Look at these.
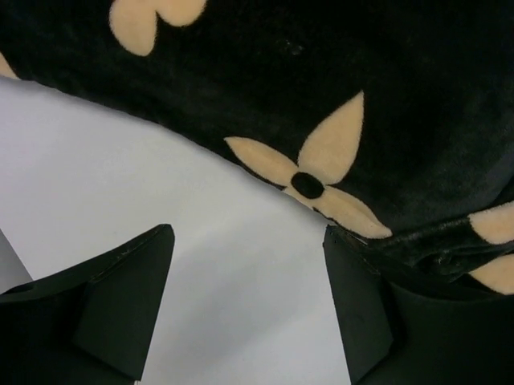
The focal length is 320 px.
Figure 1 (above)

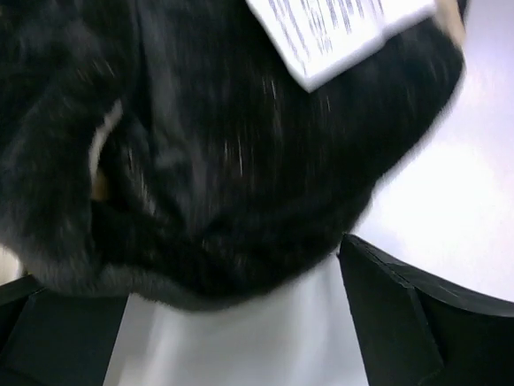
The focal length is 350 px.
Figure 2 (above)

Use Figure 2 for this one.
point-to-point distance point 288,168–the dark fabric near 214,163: 0.025m.
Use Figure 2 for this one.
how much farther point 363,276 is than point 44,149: 0.023m.
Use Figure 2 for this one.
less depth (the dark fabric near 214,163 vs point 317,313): The dark fabric near 214,163.
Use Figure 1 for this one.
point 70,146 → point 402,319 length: 0.415m.
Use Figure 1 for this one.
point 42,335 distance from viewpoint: 0.063m.
